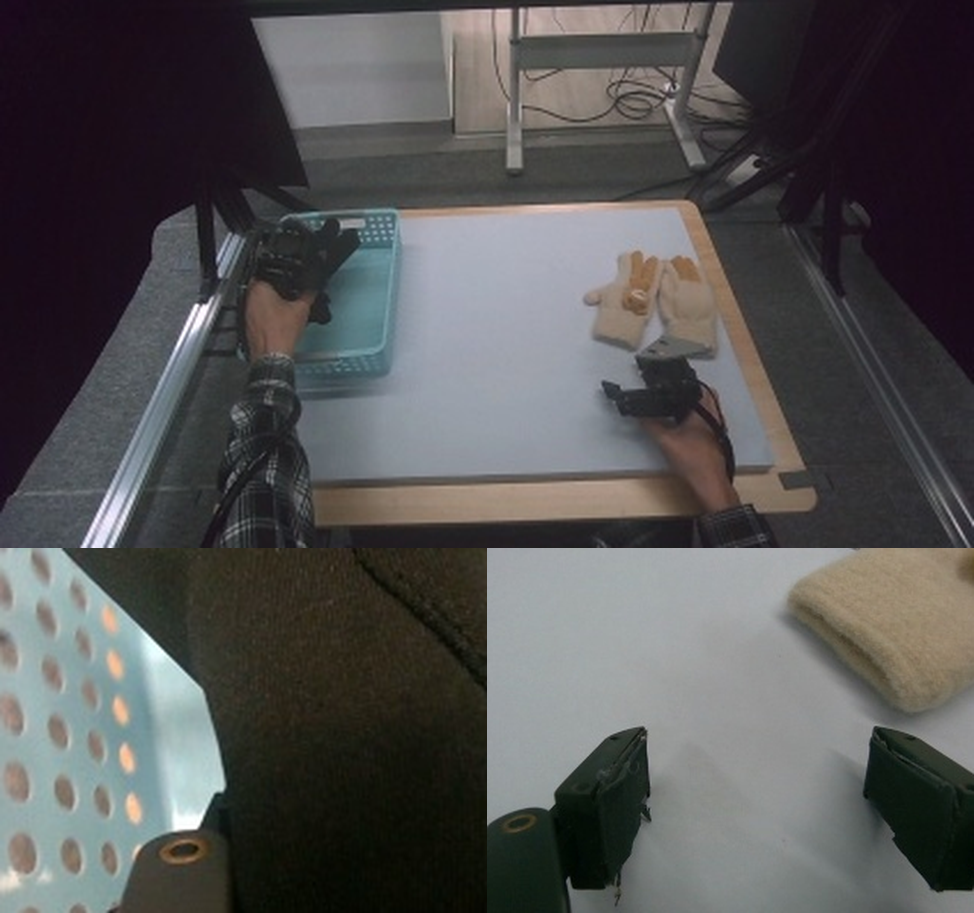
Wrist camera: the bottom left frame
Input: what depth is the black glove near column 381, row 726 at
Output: about 2.8 inches
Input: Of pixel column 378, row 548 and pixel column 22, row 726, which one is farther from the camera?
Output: pixel column 22, row 726
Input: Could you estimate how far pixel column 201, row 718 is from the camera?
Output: about 7.6 inches
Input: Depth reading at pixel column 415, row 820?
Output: about 2.7 inches
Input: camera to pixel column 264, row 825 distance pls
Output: about 2.9 inches
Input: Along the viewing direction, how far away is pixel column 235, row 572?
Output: about 3.3 inches
